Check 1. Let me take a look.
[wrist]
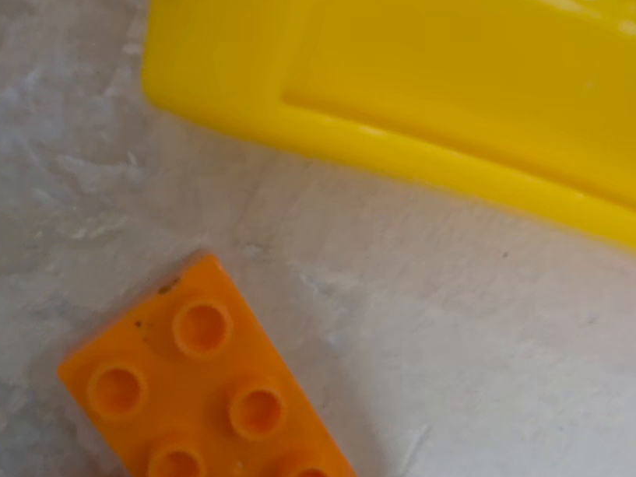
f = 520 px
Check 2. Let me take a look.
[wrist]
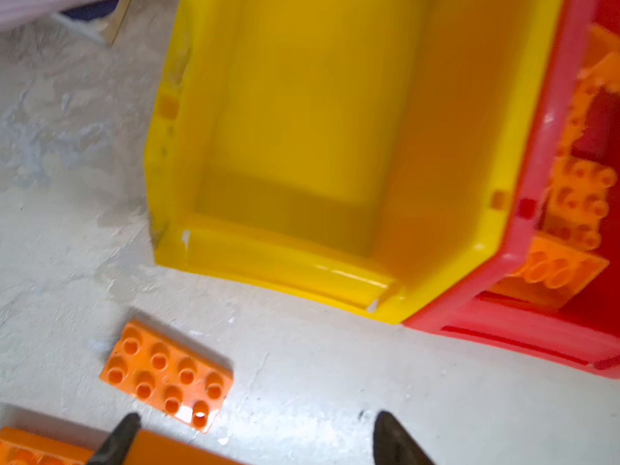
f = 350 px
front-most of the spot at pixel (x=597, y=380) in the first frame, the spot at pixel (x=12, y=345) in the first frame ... The spot at pixel (x=12, y=345) in the first frame.
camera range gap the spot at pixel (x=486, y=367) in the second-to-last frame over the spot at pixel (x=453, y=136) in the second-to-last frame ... 0.047 m.
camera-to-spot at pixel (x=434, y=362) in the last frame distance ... 0.219 m.
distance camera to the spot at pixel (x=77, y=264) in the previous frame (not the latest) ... 0.087 m.
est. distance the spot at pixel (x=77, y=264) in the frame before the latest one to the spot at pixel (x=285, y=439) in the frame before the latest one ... 0.047 m.
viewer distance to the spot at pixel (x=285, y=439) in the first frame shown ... 0.089 m.
